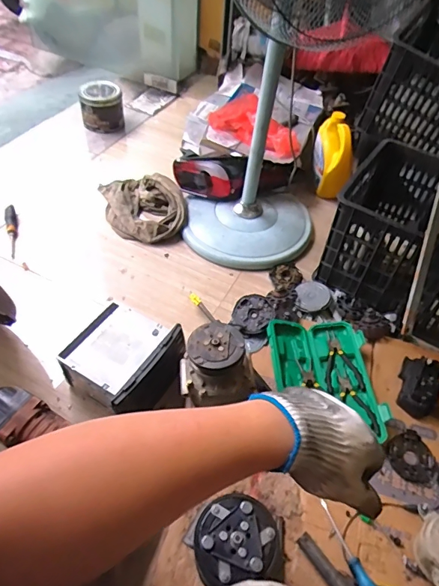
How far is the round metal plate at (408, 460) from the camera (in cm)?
84.7
